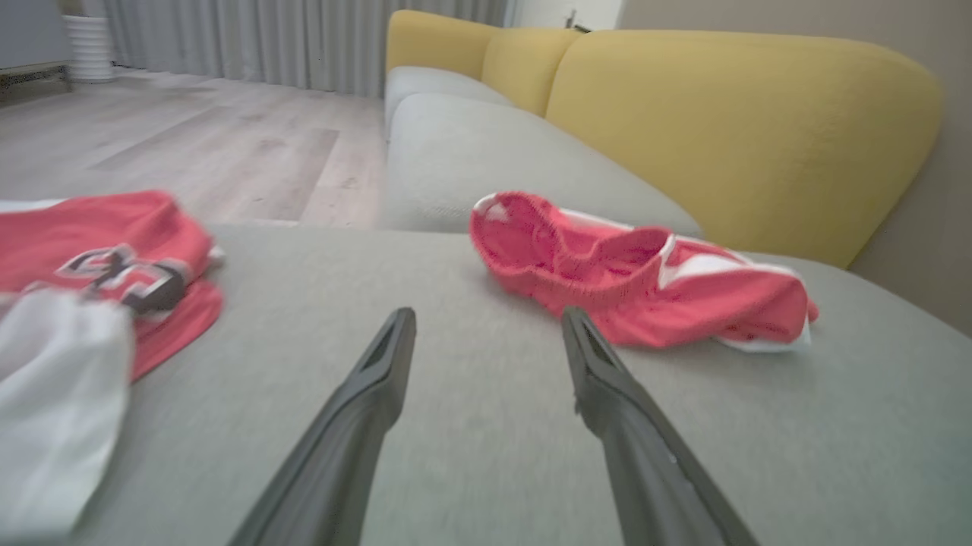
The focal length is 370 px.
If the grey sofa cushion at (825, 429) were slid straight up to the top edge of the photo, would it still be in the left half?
no
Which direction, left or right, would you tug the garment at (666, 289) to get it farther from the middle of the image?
right
